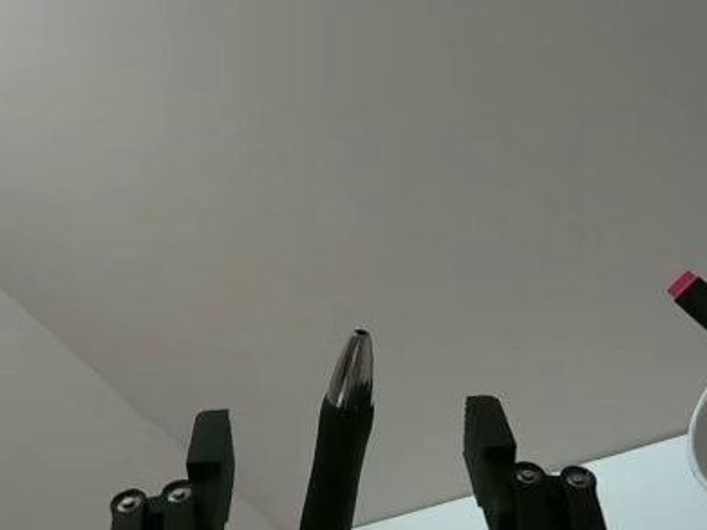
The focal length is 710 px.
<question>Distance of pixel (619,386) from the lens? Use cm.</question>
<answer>48.0cm</answer>
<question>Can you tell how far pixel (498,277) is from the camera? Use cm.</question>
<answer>46.5cm</answer>
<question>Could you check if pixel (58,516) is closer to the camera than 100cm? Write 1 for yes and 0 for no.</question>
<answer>1</answer>
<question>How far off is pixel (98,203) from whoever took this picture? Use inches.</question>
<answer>24.1in</answer>
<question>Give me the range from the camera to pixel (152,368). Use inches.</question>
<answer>30.9in</answer>
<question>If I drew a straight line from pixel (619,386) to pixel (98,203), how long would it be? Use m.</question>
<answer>0.439m</answer>
